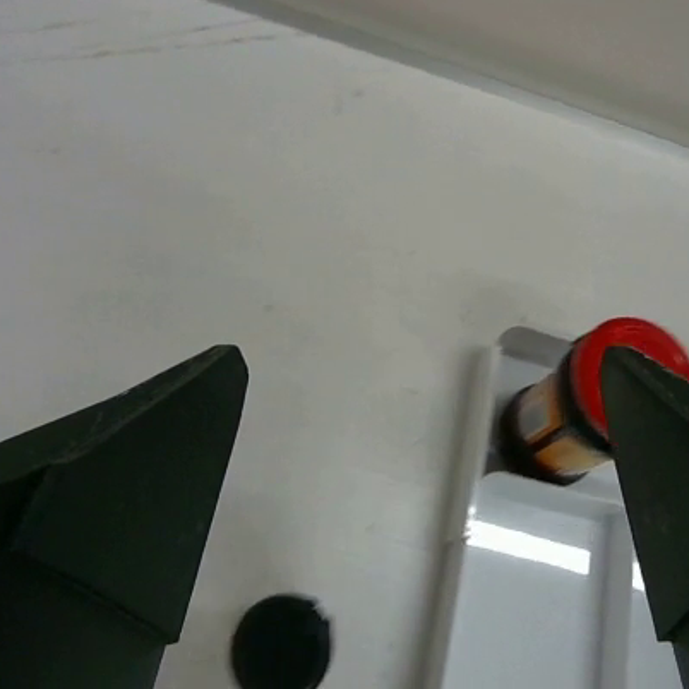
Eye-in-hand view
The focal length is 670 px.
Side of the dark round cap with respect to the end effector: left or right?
left
